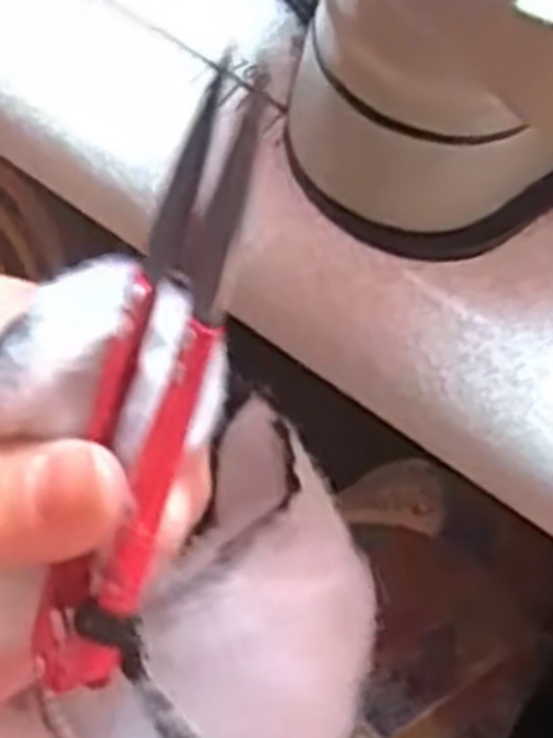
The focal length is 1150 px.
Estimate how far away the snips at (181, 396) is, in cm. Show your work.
Opposite edges: (257, 75), (64, 693)
Real size: about 9.7 cm
Size in the image = sqrt((257 - 64)^2 + (693 - 75)^2) = 647 px
Depth = focal length * real size / size in the image = 1150 * 9.7 / 647 = 17.2 cm
